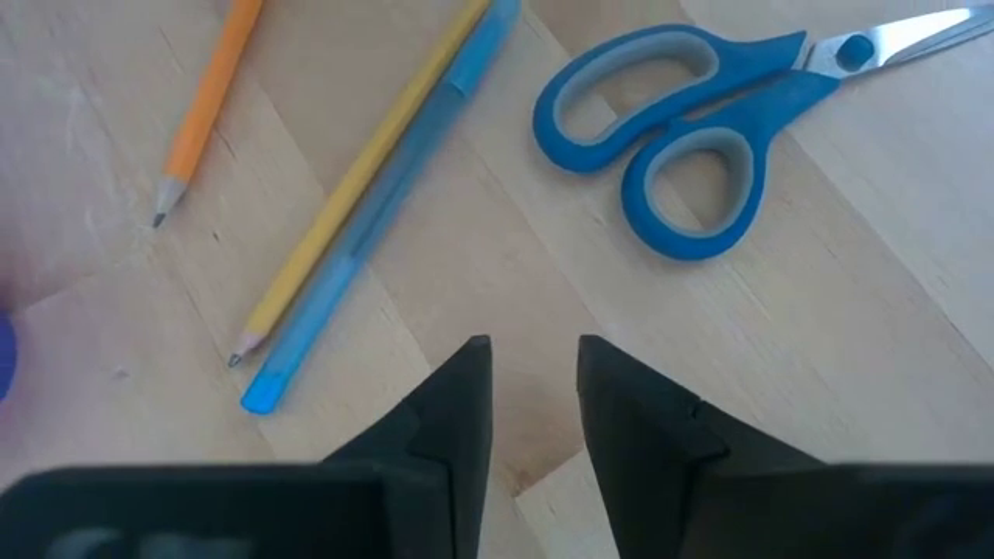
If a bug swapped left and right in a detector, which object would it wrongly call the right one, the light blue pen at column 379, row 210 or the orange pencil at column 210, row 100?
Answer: The orange pencil.
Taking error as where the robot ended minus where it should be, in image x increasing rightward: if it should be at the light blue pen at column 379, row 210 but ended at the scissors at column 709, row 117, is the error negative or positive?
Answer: Positive.
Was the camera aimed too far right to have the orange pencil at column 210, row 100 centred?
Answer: Yes.
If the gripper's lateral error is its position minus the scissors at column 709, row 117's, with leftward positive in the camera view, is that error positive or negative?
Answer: Positive.
